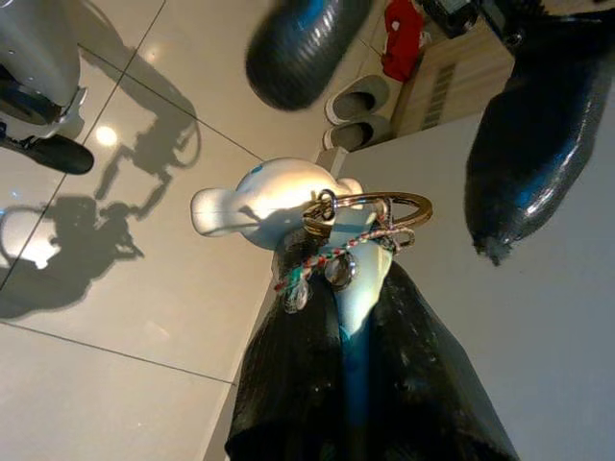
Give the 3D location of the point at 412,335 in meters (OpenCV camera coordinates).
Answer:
(0.018, 0.018, 0.063)

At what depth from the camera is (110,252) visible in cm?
72.9

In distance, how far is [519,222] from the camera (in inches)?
3.54

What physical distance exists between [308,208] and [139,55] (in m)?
0.832

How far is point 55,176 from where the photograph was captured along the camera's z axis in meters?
0.688

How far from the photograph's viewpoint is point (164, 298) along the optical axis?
0.779 m

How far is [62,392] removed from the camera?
68.0 cm

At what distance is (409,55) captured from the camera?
109.3 centimetres

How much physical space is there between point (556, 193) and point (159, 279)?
776 millimetres

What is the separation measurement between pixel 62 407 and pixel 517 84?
827mm

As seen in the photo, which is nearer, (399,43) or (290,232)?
(290,232)

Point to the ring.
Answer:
(370, 206)

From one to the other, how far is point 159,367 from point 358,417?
80.4 cm

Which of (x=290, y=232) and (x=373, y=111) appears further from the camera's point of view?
(x=373, y=111)

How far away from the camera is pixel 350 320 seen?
0.223ft

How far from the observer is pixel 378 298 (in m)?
0.070

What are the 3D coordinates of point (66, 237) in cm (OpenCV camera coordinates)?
(-42.3, 2.1, 69.1)

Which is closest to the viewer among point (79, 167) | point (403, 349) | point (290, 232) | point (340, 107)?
point (403, 349)
